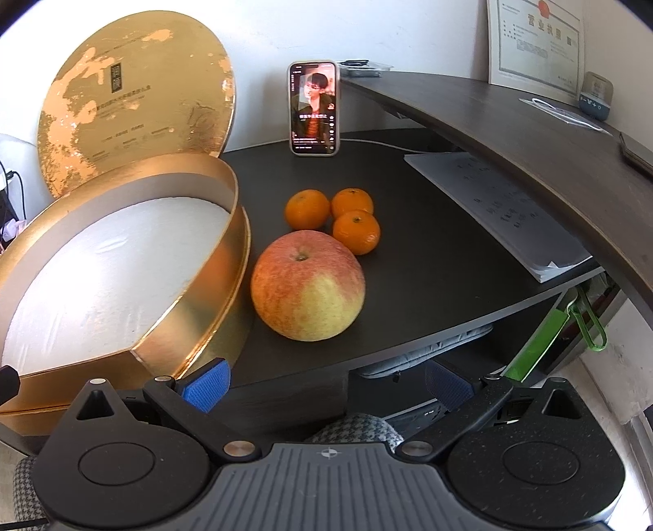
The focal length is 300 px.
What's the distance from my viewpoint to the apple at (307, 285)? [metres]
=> 0.190 meters.
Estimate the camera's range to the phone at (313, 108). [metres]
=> 0.421 meters.
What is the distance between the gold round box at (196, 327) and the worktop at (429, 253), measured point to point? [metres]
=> 0.228 meters.
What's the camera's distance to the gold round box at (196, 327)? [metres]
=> 0.168 meters.
